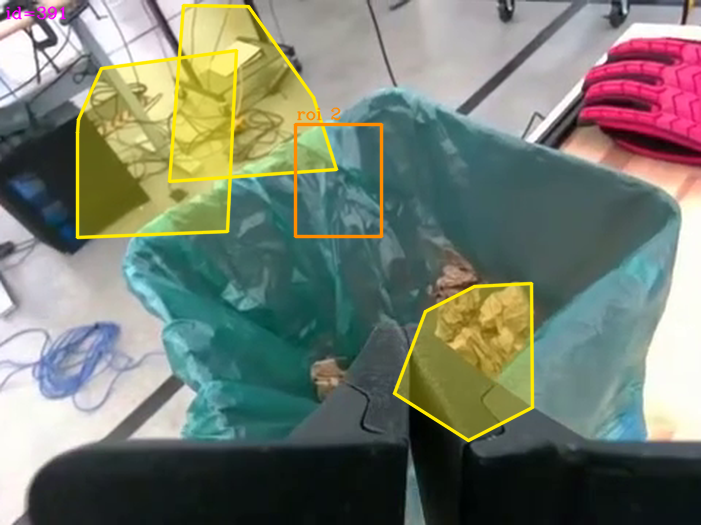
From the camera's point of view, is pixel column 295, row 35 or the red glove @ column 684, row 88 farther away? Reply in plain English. pixel column 295, row 35
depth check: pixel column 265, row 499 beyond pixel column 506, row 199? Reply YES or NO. NO
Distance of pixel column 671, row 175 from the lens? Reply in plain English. It's roughly 48.6 cm from the lens.
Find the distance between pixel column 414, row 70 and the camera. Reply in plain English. That's 244.1 cm.
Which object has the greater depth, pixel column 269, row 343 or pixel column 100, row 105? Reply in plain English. That's pixel column 100, row 105.
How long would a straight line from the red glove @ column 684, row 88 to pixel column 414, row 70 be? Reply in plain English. approx 211.0 cm
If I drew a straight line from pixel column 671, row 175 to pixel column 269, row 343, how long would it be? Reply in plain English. Estimated: 46.6 cm.
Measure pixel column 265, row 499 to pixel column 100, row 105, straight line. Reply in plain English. Approximately 275.5 cm.
